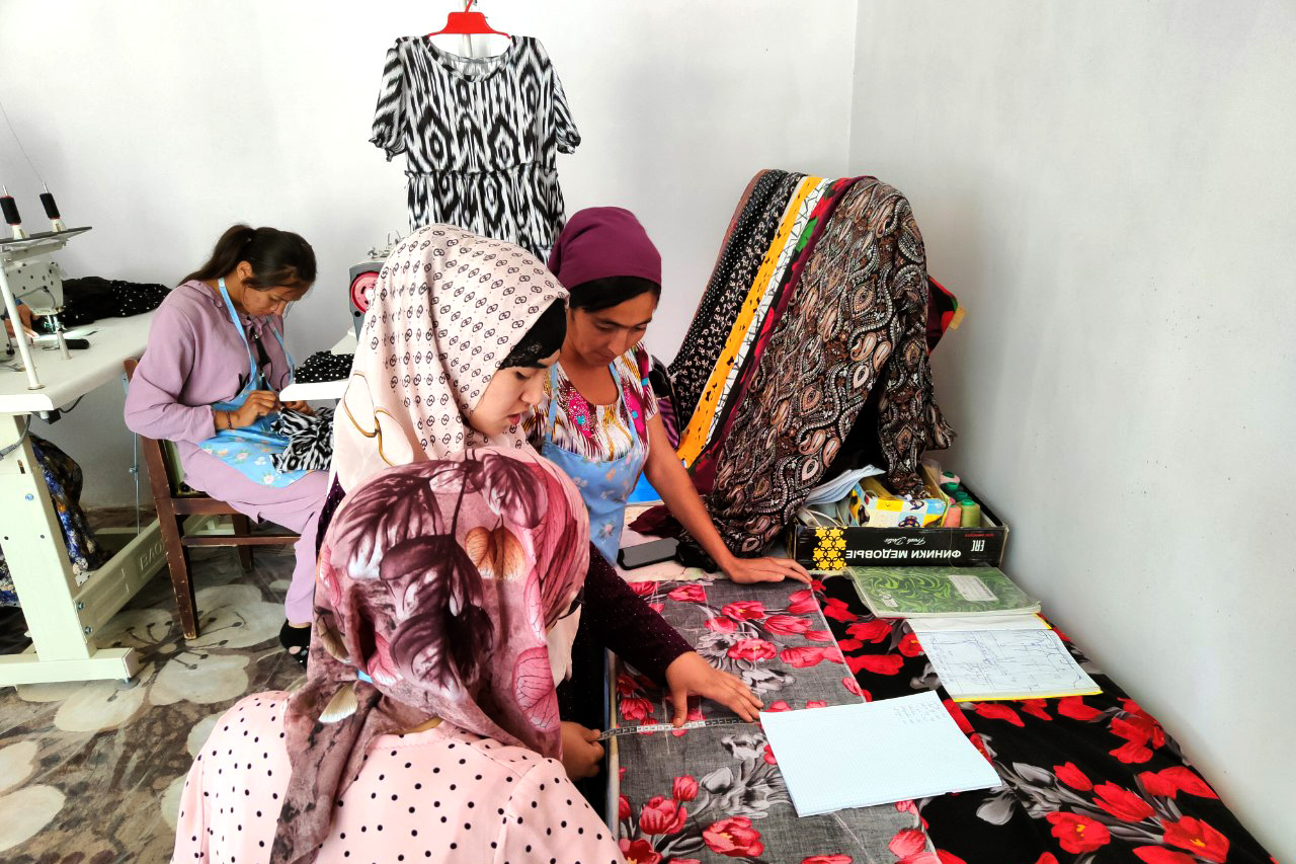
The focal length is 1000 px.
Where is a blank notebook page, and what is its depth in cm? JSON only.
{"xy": [873, 753], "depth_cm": 125.1}
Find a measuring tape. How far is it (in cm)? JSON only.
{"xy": [671, 726], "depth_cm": 130.8}
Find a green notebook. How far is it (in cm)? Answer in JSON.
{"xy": [939, 592], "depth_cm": 157.8}
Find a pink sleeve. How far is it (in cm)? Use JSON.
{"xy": [167, 384], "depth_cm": 226.6}
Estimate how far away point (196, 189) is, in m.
2.900
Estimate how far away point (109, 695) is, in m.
2.252
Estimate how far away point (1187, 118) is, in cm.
124.8
